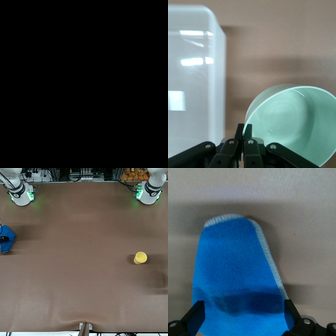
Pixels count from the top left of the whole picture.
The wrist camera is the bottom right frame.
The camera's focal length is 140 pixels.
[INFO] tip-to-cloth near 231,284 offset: 0.013 meters to the left, 0.029 meters up and 0.018 meters back.
